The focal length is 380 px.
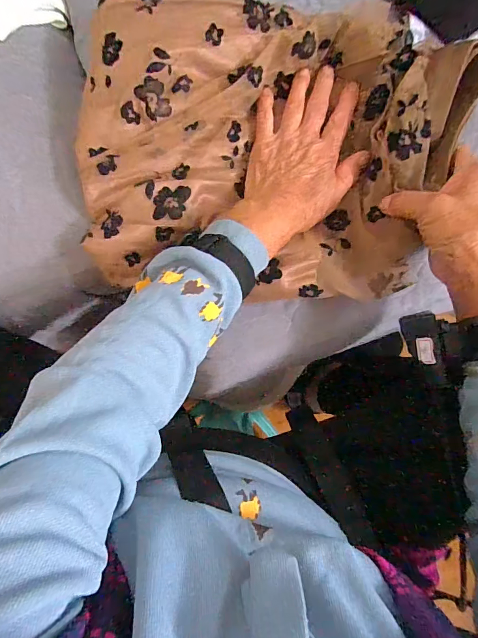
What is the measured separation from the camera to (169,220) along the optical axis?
38.7 cm

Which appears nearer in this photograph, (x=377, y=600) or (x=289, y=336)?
(x=377, y=600)

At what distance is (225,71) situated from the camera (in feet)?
1.223

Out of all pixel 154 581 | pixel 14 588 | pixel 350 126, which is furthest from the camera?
pixel 350 126

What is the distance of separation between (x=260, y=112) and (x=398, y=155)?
13.8cm

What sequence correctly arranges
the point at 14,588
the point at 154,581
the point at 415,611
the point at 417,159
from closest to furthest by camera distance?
1. the point at 14,588
2. the point at 154,581
3. the point at 415,611
4. the point at 417,159

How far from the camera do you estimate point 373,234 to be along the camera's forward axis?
37.8cm

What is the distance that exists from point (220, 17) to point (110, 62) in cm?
10.9

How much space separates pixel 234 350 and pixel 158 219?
15.5cm

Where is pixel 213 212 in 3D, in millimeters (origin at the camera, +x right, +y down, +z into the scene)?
(-26, -106, 395)

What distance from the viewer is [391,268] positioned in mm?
383

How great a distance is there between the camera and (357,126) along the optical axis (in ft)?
1.284

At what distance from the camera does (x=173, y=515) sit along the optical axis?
0.241 meters

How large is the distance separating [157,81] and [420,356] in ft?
1.133

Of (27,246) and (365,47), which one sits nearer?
(365,47)

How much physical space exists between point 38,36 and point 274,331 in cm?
41.4

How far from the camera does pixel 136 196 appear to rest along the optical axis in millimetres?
388

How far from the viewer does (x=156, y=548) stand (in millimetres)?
195

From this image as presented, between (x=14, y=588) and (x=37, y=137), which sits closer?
(x=14, y=588)

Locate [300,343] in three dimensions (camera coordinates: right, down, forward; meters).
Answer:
(0.068, 0.028, 0.423)

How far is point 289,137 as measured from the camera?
0.384 metres

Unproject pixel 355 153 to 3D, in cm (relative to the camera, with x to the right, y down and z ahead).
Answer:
(11.3, -15.9, 38.9)

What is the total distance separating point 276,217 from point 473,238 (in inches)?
6.13
